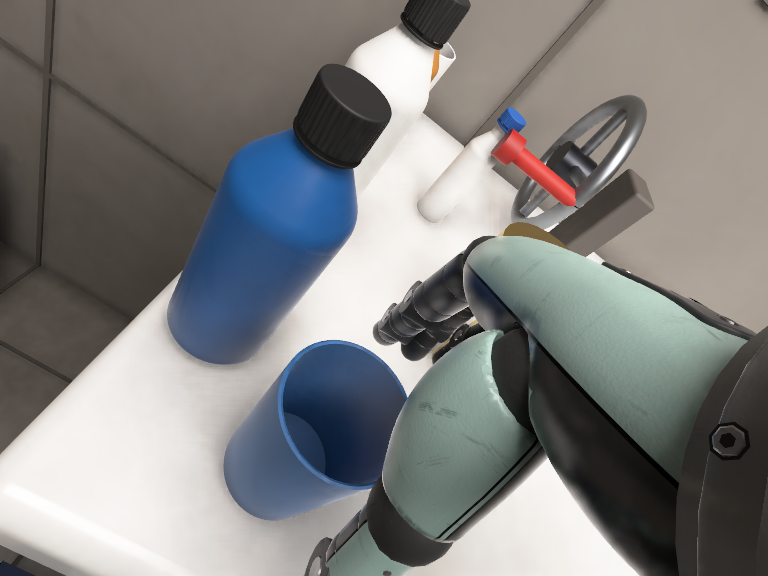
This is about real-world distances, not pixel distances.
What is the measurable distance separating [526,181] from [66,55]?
72.8cm

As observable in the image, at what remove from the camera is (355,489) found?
168 millimetres

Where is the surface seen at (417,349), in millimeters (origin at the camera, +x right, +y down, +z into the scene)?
(16, 30, 217)

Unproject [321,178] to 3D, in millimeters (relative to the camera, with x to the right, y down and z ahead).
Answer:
(-24, -42, 171)

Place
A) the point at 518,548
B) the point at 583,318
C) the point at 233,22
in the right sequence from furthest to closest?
1. the point at 233,22
2. the point at 518,548
3. the point at 583,318

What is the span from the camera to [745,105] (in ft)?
1.659

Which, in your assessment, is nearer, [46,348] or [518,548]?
[518,548]

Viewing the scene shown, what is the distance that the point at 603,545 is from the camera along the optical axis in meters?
0.345

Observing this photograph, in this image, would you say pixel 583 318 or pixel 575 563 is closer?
pixel 583 318

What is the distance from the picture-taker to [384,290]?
0.368m

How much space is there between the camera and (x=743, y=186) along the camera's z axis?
1.835 ft

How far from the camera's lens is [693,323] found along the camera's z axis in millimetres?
70

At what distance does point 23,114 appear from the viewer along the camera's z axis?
79.9cm

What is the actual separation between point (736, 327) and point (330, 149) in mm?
130

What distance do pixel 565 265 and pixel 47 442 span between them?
0.731 feet

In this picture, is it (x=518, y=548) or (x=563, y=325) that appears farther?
(x=518, y=548)

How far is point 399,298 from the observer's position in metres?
0.373

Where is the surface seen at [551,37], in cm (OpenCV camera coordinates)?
(19.3, -28.9, 51.4)

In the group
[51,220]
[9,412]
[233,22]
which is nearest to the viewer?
[233,22]

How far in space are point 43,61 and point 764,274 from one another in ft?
3.731

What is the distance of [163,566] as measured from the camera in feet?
0.636

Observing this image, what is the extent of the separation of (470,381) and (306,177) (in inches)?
4.38

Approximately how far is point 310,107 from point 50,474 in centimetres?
18.6
